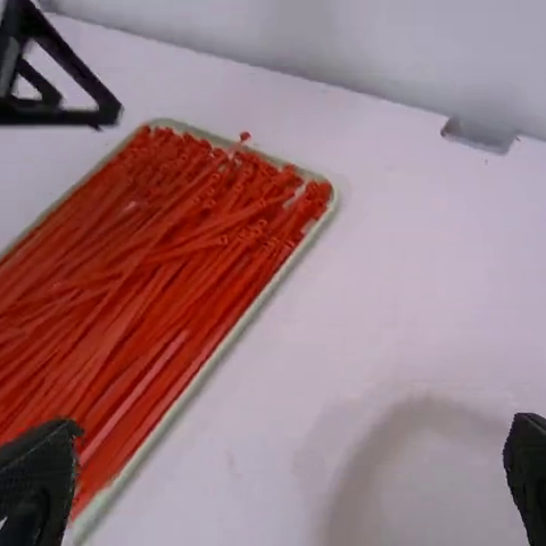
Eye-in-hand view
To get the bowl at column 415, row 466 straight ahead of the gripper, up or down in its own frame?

down

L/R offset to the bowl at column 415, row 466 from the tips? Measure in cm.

right by 7.7 centimeters

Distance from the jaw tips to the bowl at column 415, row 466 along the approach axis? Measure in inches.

roughly 5.1 inches

